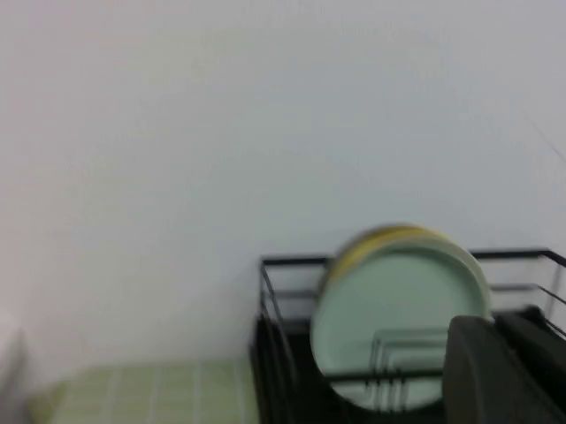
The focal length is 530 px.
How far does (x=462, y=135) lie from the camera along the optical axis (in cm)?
67.6

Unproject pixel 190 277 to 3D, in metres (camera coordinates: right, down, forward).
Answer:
(-0.117, 0.076, 0.698)

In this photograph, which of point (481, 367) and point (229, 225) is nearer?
point (481, 367)

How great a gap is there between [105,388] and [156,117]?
32.9cm

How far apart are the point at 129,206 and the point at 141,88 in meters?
0.143

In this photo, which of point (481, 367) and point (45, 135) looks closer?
point (481, 367)

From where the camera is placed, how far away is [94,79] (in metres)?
0.603

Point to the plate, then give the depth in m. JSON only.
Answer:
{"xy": [388, 304], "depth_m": 0.612}

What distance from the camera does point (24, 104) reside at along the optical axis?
60.1cm

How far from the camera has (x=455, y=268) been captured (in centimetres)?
60.6

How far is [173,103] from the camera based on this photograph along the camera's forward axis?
622 mm

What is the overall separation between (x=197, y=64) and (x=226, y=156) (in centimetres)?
11.2

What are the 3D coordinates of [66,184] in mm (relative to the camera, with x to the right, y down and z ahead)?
(-253, -42, 636)

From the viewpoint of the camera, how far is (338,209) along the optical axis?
0.690 metres

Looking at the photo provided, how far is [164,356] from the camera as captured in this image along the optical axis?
2.376 ft

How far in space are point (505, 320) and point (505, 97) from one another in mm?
629

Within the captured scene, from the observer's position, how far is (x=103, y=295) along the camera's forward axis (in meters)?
0.688
